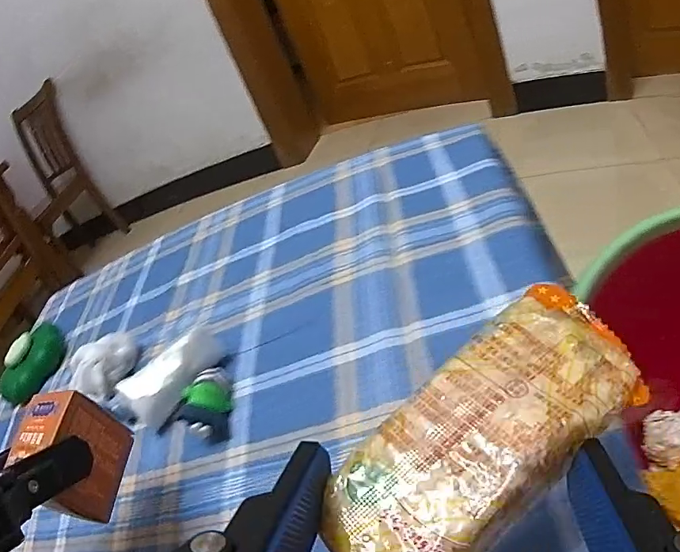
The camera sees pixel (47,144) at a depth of 2.10 metres.
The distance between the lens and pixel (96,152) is 2.17 metres.
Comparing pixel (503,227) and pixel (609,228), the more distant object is pixel (609,228).
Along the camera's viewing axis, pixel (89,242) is 2.56 metres out.
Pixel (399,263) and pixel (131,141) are 2.19 metres apart.
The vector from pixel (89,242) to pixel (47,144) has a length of 0.66 metres.
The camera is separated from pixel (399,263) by 0.30 metres.
